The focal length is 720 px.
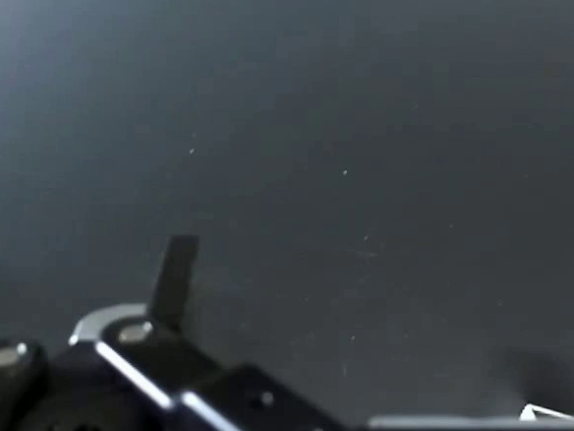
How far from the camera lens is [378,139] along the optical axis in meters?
0.562

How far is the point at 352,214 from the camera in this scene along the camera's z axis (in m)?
0.585

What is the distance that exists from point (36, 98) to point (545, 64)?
1.262 ft

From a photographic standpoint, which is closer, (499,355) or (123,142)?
(123,142)

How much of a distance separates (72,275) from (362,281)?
0.239m

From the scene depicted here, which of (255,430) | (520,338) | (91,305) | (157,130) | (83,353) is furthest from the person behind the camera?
(520,338)

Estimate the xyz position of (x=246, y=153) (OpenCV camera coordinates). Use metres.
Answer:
(-0.032, -0.048, 0.557)

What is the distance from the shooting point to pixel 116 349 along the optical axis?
11.1 centimetres

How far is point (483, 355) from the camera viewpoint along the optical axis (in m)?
0.649

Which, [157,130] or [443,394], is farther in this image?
[443,394]

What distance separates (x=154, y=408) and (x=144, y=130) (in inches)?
18.08

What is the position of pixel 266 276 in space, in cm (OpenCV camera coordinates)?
(-1.7, 5.0, 59.9)

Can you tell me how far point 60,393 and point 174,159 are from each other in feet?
1.486

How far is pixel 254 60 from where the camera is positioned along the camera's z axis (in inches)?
20.90

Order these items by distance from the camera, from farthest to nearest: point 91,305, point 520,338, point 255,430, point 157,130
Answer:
point 520,338 > point 91,305 > point 157,130 > point 255,430

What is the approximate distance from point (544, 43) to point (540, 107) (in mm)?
49

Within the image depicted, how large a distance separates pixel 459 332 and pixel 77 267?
330 mm

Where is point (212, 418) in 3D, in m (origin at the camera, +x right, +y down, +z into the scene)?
(-0.009, 0.025, 0.090)

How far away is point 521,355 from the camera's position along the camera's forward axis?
65.2cm

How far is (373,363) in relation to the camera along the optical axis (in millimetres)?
642

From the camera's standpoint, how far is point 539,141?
22.59 inches

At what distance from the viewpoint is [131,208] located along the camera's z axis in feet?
1.858
